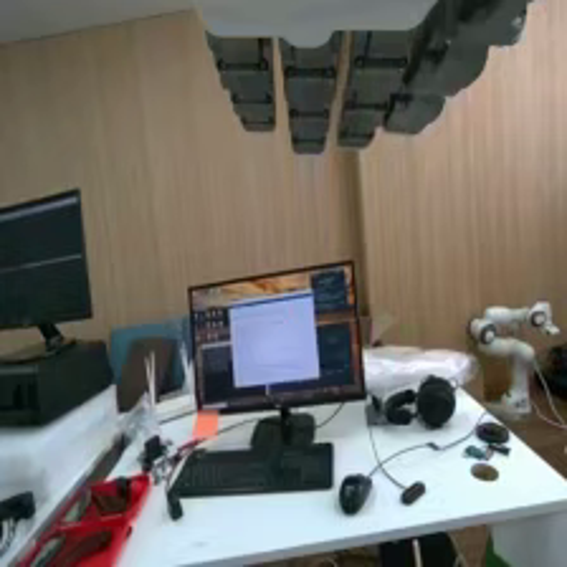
What is the true length of the rectangular monitor @ (289, 340), not its size in pixels? (Unit: millimetres)

524 millimetres

